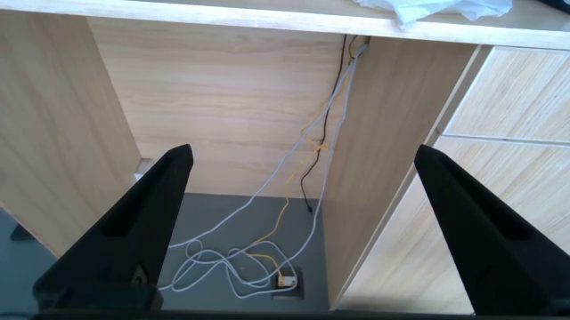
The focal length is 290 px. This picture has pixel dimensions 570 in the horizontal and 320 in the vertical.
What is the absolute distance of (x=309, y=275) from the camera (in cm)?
105.1

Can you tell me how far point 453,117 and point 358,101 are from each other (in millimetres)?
408

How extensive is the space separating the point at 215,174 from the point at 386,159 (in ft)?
2.46

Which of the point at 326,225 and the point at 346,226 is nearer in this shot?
the point at 346,226

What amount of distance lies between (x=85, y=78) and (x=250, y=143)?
1.646 ft

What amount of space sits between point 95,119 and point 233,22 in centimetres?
70.7

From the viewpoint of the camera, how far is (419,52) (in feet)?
1.51

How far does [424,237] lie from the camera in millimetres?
567

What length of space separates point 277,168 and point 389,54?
0.63 meters

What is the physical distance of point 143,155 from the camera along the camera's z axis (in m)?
1.10

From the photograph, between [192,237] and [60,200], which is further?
[192,237]

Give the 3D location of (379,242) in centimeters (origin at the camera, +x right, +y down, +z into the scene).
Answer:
(19.1, 15.2, 60.8)

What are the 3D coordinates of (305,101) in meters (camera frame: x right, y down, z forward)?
(0.059, -0.198, 0.906)

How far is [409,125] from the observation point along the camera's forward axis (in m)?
0.49

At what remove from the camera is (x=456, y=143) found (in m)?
0.39

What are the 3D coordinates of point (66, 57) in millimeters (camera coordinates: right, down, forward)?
(-520, -262, 707)

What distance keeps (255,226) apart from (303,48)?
673mm

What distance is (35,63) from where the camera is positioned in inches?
24.63

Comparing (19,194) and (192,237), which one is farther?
(192,237)

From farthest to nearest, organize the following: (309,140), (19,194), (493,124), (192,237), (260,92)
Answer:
(192,237)
(309,140)
(260,92)
(19,194)
(493,124)

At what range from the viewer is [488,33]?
0.987ft

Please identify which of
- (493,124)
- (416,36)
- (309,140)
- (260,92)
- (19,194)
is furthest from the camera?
(309,140)

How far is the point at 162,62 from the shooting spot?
32.87 inches
